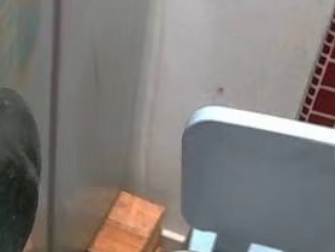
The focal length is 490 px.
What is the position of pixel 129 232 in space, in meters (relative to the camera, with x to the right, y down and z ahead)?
(-0.077, 0.213, 0.984)

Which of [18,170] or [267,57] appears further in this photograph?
[267,57]

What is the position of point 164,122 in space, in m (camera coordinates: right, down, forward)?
(-0.008, -0.008, 1.021)

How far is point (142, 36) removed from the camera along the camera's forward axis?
3.064ft

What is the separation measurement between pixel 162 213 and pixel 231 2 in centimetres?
45.3

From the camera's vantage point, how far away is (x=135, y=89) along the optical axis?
3.220 feet

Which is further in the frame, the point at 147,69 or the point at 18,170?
the point at 147,69

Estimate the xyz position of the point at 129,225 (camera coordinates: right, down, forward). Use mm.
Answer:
(-78, 203, 997)

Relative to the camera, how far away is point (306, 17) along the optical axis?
843 millimetres

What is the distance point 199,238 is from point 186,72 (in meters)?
0.40

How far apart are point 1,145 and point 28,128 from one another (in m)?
0.01

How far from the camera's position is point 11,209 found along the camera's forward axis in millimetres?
77

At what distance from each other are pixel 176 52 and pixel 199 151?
422mm

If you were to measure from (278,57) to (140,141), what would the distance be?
345mm

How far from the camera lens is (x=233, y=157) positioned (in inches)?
21.66

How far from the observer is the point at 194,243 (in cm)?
64.5

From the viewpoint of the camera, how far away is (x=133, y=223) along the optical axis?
1004mm

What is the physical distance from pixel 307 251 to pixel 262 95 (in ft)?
1.28

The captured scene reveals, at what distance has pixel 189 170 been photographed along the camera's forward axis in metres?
0.58

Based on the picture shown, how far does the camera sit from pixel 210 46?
0.92 m
